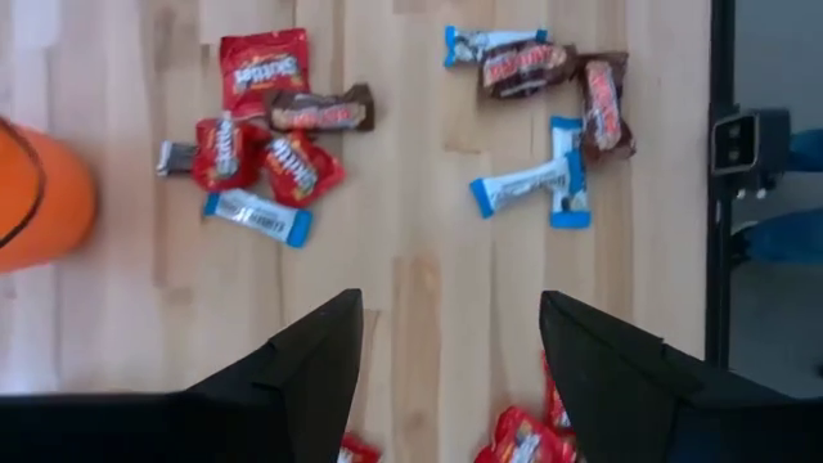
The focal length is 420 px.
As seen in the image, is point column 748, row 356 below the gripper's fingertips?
yes
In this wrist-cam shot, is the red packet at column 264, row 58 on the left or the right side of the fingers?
left
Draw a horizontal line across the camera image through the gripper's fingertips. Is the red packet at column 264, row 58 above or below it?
above
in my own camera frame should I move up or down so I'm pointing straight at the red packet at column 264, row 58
up
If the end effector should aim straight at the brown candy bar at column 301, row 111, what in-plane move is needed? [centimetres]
left 10.7, up 3.4
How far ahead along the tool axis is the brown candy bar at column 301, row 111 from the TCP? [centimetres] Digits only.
27.0
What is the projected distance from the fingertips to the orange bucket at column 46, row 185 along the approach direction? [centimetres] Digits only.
20.0
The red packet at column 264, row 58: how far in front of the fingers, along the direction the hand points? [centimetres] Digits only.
29.8
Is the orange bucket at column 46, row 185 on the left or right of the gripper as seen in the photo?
left
